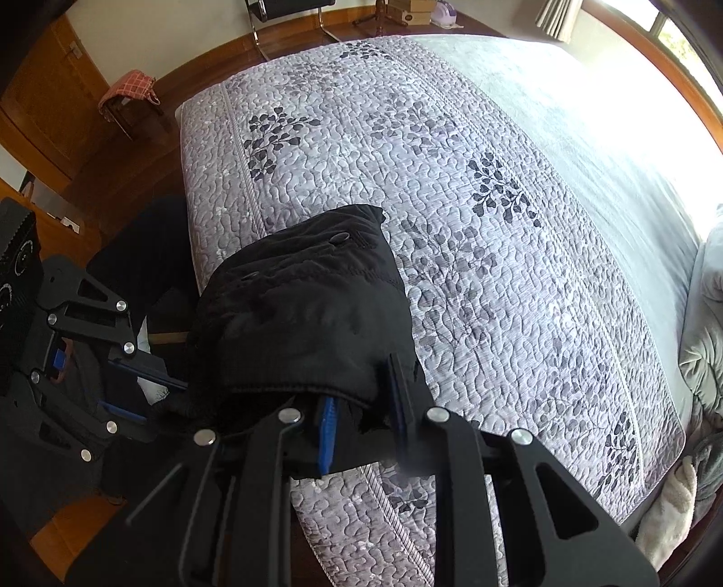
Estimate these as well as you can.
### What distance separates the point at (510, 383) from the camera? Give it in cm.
approx. 35.1 centimeters

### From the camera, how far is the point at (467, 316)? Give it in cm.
approx. 38.3 centimeters

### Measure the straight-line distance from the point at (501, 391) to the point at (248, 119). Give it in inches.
approx. 28.0 inches

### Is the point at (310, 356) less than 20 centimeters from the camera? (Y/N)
Y

